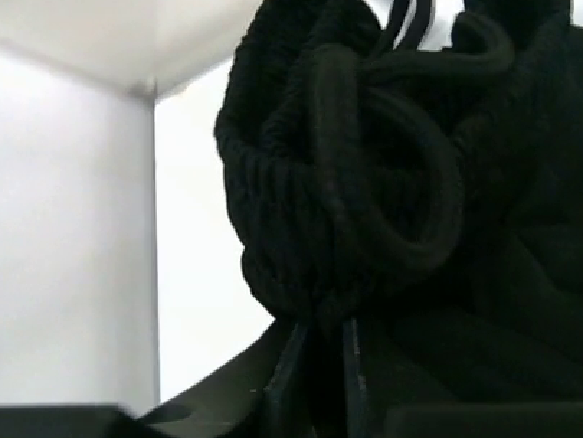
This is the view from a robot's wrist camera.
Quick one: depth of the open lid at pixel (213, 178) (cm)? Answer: This photo doesn't show any open lid.
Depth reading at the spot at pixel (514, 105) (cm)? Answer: 13.0 cm
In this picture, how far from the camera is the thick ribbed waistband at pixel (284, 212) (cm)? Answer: 11.7 cm
